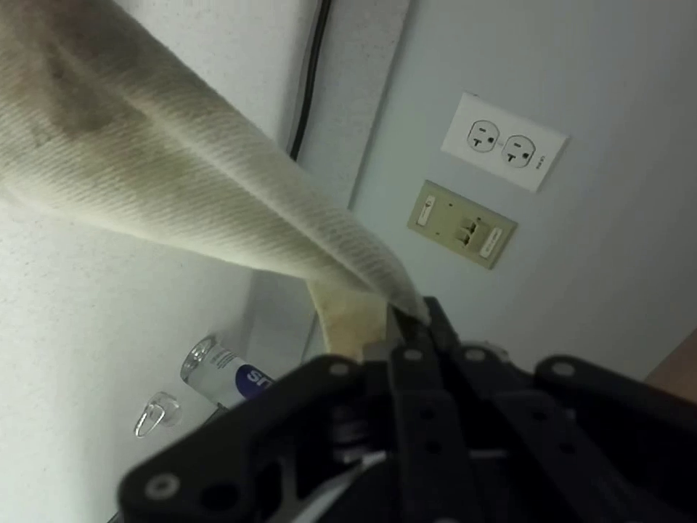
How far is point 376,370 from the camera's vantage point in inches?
5.14

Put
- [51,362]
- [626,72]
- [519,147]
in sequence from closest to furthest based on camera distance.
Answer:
[51,362]
[626,72]
[519,147]

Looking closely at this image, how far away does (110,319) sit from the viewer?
1.766 ft

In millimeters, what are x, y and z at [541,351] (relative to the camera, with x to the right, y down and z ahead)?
(249, 116, 709)

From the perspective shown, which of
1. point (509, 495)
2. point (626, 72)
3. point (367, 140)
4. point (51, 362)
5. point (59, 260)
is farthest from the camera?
point (367, 140)

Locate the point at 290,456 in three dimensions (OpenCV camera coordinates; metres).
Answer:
(-0.011, 0.038, 0.104)

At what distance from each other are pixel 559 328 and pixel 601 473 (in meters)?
0.641

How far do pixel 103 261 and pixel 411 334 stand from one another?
419mm

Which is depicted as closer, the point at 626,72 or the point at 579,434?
the point at 579,434

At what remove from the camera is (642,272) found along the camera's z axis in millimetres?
611

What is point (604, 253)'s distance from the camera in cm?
61.8

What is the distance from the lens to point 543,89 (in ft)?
1.856

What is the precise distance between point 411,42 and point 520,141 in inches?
6.36

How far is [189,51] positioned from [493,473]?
0.444 metres

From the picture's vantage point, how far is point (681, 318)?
0.617 metres

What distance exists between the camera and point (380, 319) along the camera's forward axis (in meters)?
0.168

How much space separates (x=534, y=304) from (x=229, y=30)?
1.555ft

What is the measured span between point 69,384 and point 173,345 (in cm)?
17.9

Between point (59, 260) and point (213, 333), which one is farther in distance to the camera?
point (213, 333)

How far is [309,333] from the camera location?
2.887ft

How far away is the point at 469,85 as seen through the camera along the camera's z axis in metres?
0.591

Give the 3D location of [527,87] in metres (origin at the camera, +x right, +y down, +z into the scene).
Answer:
(0.186, -0.182, 0.571)
